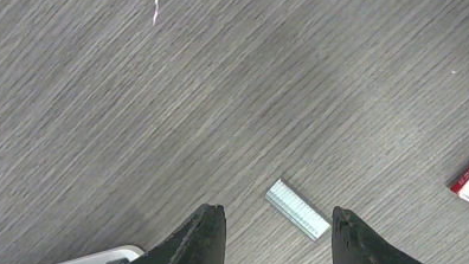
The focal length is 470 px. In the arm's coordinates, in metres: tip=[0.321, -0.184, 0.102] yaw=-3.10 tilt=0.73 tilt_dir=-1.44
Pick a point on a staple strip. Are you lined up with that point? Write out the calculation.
Staple strip: pixel (297, 210)
Going straight down, the gripper lands at: (290, 169)
Offset right in the picture ≈ 0.004 m
Offset up in the picture ≈ -0.021 m
Picture right, in the arm's axes = (cos(yaw), sin(yaw)) = (cos(-3.10), sin(-3.10)) = (-0.999, -0.042)
Picture up, in the arm's axes = (-sin(yaw), cos(yaw)) = (0.042, -0.999)
Move = offset right × picture right + offset up × picture up = 0.004 × (-0.999, -0.042) + (-0.021) × (0.042, -0.999) = (-0.005, 0.021) m
Goal = tip + move = (0.321, -0.184) + (-0.005, 0.021) = (0.316, -0.163) m
Length of the move = √((-0.005)² + 0.021²) = 0.022 m
Lined up (within 0.02 m)? 0.022 ≥ 0.02, so no
